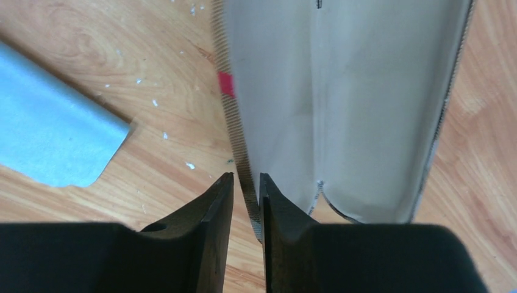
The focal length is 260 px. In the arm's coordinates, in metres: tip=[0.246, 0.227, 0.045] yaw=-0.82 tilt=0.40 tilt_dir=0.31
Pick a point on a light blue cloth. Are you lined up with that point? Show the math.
Light blue cloth: at (63, 135)
Spot straight below the gripper: (245, 179)
Gap right in the image ≈ -0.098 m
Gap up in the image ≈ 0.024 m
Image right, in the arm's axes = (cos(yaw), sin(yaw)) = (cos(-0.82), sin(-0.82)) = (0.682, -0.731)
Image up, in the arm's axes = (-sin(yaw), cos(yaw)) = (0.731, 0.682)
Move = gap right * image right + gap up * image up = -0.098 * (0.682, -0.731) + 0.024 * (0.731, 0.682) = (-0.049, 0.088) m
New position = tip + move = (0.246, 0.227) + (-0.049, 0.088) = (0.197, 0.315) m
Distance to move = sqrt((-0.049)^2 + 0.088^2) = 0.101 m
Lined up (within 0.02 m)? 0.101 >= 0.02, so no
